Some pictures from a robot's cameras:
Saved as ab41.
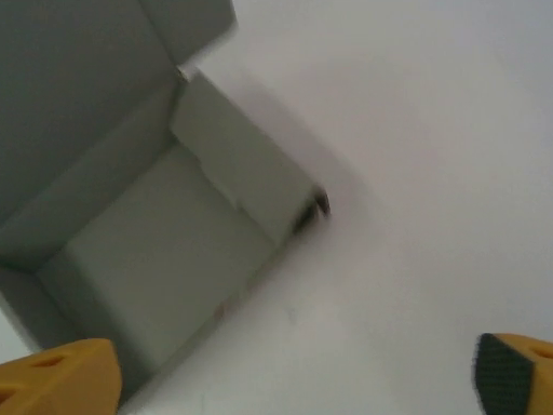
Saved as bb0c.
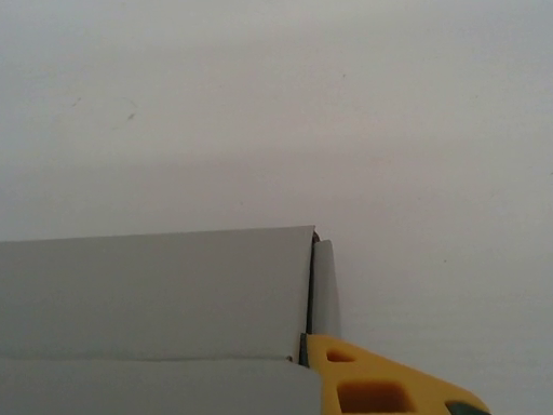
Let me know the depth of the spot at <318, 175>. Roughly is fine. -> About 192 millimeters from the camera.
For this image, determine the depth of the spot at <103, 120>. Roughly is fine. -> 228 millimeters, roughly.
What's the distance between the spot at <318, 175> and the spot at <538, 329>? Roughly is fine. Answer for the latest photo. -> It's about 107 millimeters.
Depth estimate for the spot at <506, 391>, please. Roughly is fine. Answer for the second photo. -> 144 millimeters or so.
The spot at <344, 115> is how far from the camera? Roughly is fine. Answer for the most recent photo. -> That's 203 millimeters.
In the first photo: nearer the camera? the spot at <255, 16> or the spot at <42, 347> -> The closer one is the spot at <42, 347>.
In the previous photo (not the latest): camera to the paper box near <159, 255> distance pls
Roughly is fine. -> 241 millimeters, roughly.
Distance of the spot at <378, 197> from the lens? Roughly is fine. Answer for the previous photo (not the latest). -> Close to 234 millimeters.
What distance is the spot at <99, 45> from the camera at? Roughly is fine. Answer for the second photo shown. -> I'd say 252 millimeters.
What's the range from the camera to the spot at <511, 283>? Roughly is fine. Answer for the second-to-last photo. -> It's roughly 211 millimeters from the lens.
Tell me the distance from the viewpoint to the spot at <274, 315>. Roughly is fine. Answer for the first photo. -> It's 223 millimeters away.
